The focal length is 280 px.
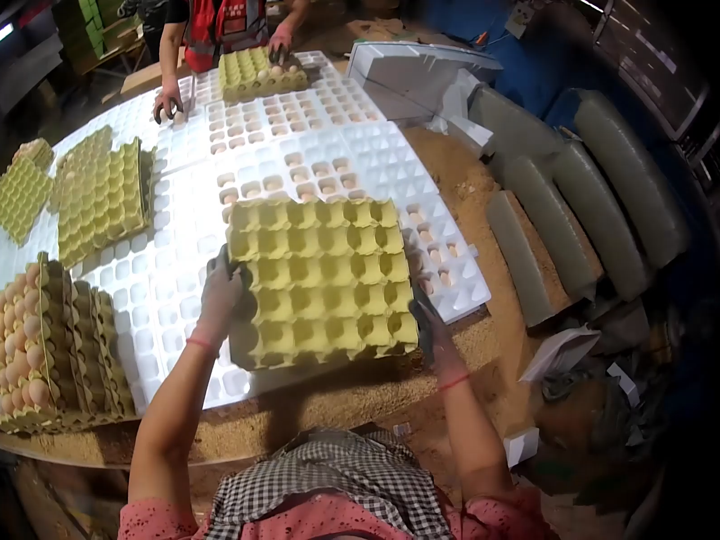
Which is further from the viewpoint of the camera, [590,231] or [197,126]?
[590,231]

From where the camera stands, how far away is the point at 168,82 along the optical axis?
580 millimetres

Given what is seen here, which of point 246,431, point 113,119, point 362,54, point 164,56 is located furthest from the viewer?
point 362,54

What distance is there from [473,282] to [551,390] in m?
1.29

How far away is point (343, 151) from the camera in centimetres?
70.4

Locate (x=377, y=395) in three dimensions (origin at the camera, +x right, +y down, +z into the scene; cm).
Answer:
(4.2, 26.4, 54.1)

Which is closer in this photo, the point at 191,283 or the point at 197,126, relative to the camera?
the point at 191,283

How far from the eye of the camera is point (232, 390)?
0.47 m

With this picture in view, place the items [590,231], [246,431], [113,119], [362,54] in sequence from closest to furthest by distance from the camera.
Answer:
1. [246,431]
2. [113,119]
3. [590,231]
4. [362,54]

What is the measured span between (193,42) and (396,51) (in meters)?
1.01

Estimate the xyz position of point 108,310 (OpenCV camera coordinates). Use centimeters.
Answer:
(-55.0, 9.4, 41.6)

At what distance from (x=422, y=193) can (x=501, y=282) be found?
3.482 feet

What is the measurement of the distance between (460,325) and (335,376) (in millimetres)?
330

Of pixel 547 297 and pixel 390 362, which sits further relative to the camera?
pixel 547 297

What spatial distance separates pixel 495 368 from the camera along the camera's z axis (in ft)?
4.50

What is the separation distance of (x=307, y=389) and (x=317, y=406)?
0.04 meters

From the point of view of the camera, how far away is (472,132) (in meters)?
1.46

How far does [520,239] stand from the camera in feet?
4.20

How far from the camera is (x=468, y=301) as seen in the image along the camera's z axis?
24.06 inches

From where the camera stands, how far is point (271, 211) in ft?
1.47

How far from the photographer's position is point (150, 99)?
0.71 m

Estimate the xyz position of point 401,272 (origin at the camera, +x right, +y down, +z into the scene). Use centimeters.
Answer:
(7.0, 0.4, 46.4)

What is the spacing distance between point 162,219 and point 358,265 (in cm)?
49.2
